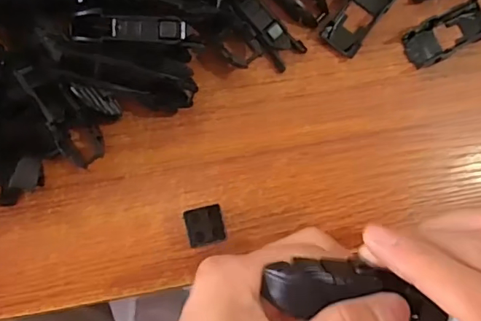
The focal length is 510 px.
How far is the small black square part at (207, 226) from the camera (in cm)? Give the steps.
Endpoints: (199, 207), (208, 245)
True size ≈ 2.1 cm
Size in the image = √((208 - 199)² + (245 - 207)²) = 39 px
Distance = focal length × true size / size in the image = 510 × 2.1 / 39 = 27.5 cm
